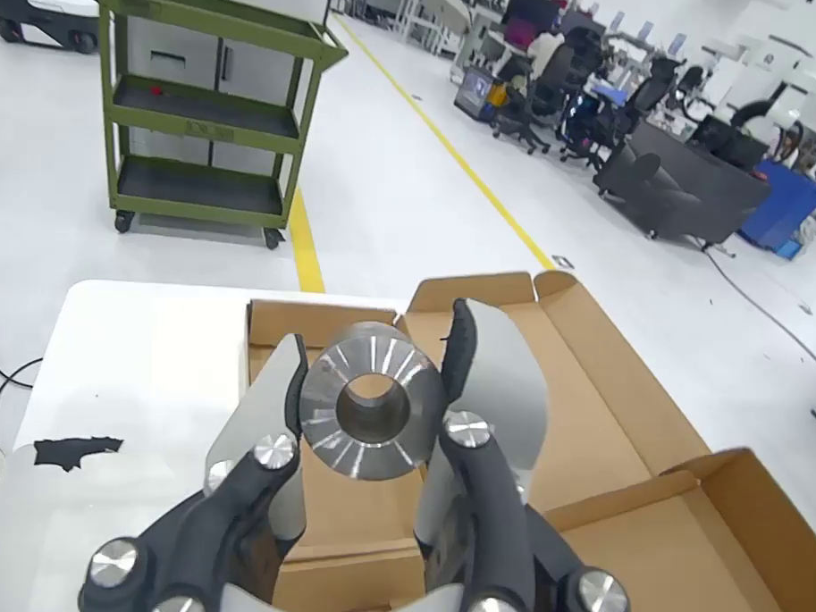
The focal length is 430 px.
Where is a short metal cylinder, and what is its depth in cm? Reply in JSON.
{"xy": [380, 431], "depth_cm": 11.3}
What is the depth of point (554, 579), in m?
0.072
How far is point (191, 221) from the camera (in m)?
1.722
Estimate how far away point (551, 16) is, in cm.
331.4
